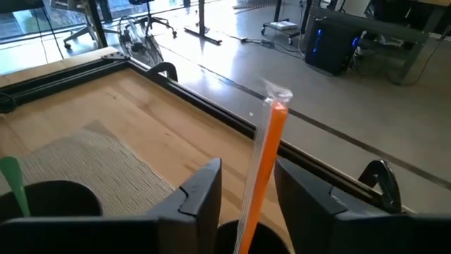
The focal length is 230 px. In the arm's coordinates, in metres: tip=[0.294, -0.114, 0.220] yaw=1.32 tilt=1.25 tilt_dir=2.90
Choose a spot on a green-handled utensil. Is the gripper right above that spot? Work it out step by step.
Green-handled utensil: pixel (10, 166)
Where the gripper would land: below the picture
Gap right in the picture ≈ -0.266 m
Gap up in the picture ≈ 0.101 m
Picture right, in the arm's axes = (cos(yaw), sin(yaw)) = (cos(1.32), sin(1.32)) = (0.248, 0.969)
Picture up, in the arm's axes = (-sin(yaw), cos(yaw)) = (-0.969, 0.248)
Move = gap right × picture right + gap up × picture up = -0.266 × (0.248, 0.969) + 0.101 × (-0.969, 0.248) = (-0.164, -0.233) m
Target = tip + move = (0.294, -0.114) + (-0.164, -0.233) = (0.130, -0.347) m
Distance to move = √((-0.164)² + (-0.233)²) = 0.285 m
Lined up (within 0.02 m)? 0.285 ≥ 0.02, so no
